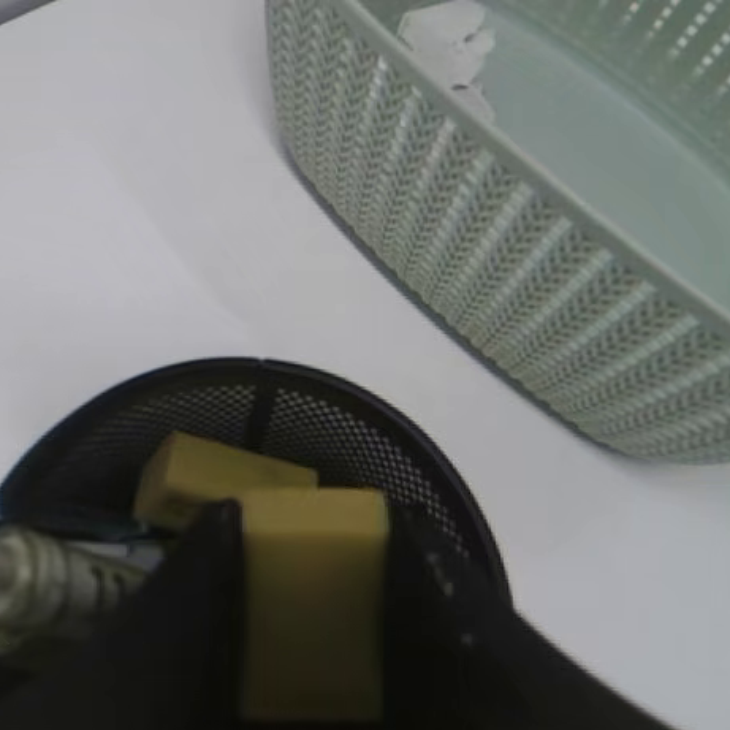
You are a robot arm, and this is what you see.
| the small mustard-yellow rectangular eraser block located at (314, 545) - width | 0.7in. |
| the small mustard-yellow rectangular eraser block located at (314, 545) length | 1.2in. |
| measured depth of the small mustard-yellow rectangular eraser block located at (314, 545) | 4.1in. |
